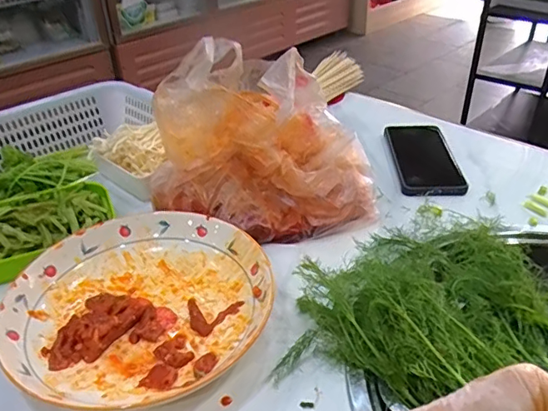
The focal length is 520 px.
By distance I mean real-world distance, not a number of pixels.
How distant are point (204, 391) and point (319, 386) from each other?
0.298 ft

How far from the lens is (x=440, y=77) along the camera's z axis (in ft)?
7.725

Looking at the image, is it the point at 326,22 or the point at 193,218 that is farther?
the point at 326,22

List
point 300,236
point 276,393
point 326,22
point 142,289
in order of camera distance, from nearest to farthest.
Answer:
point 276,393, point 142,289, point 300,236, point 326,22

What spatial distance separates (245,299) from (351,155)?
196 mm

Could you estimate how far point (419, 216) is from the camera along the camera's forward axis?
561 millimetres

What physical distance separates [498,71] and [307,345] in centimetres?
158.9

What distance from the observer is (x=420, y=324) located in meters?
0.423

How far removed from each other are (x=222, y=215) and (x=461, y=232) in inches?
9.82

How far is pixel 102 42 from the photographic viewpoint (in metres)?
2.003

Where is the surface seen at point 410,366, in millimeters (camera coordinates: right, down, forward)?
(104, 123, 392)

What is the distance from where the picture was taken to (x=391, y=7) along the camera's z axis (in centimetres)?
265.2

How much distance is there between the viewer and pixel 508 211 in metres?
0.565

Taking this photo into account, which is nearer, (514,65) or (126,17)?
(514,65)

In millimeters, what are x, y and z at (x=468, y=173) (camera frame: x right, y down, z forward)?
(238, -39, 630)

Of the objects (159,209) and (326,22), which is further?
(326,22)

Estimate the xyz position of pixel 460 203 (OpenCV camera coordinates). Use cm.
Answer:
(21.0, -0.2, 58.0)

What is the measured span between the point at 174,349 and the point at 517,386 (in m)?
0.264

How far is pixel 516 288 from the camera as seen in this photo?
1.526 feet

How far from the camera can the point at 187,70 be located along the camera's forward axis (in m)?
0.500

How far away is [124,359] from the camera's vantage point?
16.62 inches

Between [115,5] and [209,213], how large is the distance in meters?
1.682

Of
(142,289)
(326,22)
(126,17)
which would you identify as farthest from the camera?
(326,22)
